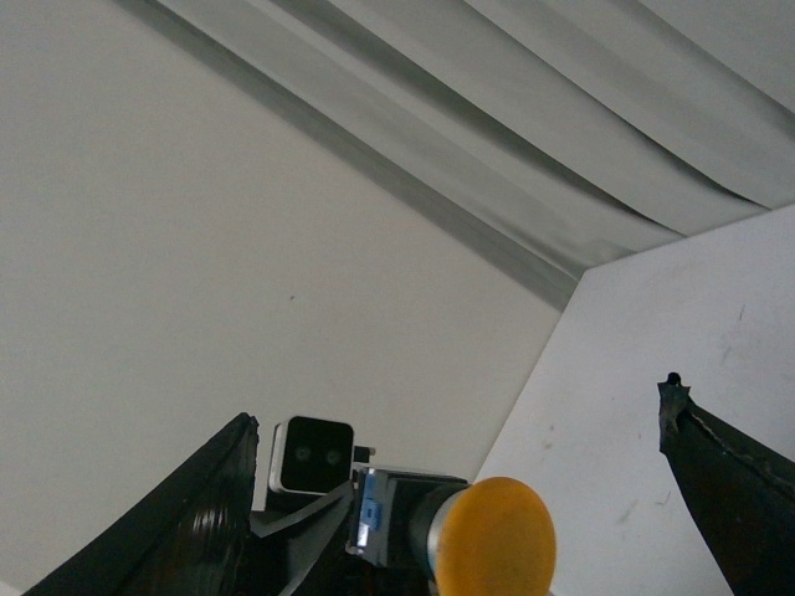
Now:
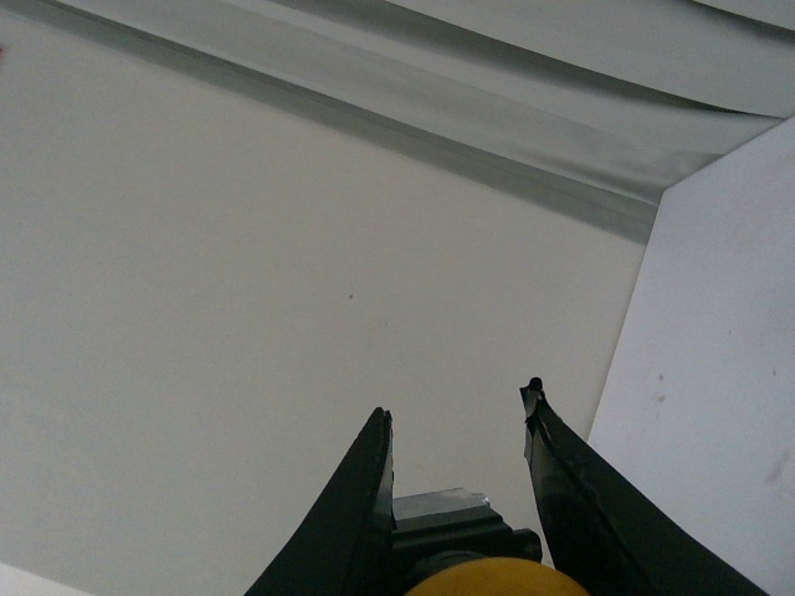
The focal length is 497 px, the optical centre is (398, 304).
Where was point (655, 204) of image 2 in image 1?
[576, 279]
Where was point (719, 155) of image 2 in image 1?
[634, 251]
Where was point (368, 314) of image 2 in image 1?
[304, 318]
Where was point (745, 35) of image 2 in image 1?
[668, 164]
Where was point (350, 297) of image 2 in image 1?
[292, 298]
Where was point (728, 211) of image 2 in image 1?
[631, 299]
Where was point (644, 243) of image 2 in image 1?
[560, 311]
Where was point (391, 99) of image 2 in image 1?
[374, 129]
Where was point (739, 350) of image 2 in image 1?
[617, 415]
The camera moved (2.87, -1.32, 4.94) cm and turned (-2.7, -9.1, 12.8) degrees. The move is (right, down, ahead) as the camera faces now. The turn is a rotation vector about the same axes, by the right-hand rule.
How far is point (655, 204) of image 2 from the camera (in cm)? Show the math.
In image 1: (576, 279)
Lens distortion: small
Corrected for the turn = (576, 279) rotated by (2.7, 9.1, -12.8) degrees = (658, 202)
Shift in x = 658 - 655 = 3 px, too small to triangulate
Estimated depth ≈ 79.6 cm
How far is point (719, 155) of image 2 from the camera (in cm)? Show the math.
In image 1: (634, 251)
Lens distortion: small
Corrected for the turn = (634, 251) rotated by (2.7, 9.1, -12.8) degrees = (719, 155)
Shift in x = 719 - 719 = 0 px, too small to triangulate
Estimated depth ≈ 65.4 cm
